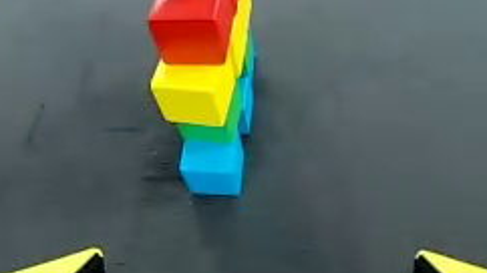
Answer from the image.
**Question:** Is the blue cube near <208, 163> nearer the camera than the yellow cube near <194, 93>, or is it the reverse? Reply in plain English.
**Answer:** Comparing the blue cube near <208, 163> with the yellow cube near <194, 93>, the nearer to the camera is the yellow cube.

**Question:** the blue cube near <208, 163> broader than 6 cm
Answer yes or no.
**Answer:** no

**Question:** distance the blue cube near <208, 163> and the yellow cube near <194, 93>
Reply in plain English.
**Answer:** A straight line from the blue cube near <208, 163> to the yellow cube near <194, 93> would be 5.7 cm long.

